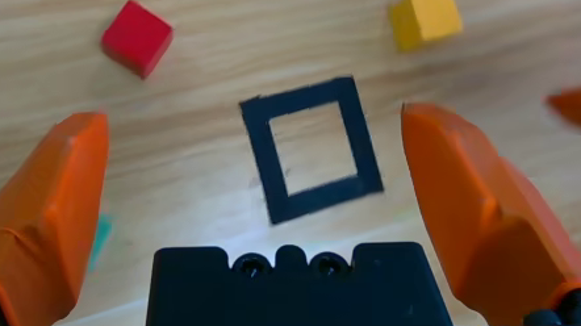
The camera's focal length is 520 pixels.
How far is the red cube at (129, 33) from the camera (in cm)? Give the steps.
True size ≈ 4.3 cm
Edge pixels: (112, 22), (162, 55)
Size in pixels = √((162 - 112)² + (55 - 22)²) = 60 px
Depth = focal length · true size / size in pixels = 520 · 4.3 / 60 = 37.3 cm
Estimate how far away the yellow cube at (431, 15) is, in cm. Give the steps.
True size ≈ 5.2 cm
Edge pixels: (393, 27), (456, 8)
Size in pixels = √((456 - 393)² + (27 - 8)²) = 66 px
Depth = focal length · true size / size in pixels = 520 · 5.2 / 66 = 41.0 cm
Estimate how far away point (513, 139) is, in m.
0.46
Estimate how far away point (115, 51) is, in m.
0.39
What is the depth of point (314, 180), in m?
0.42
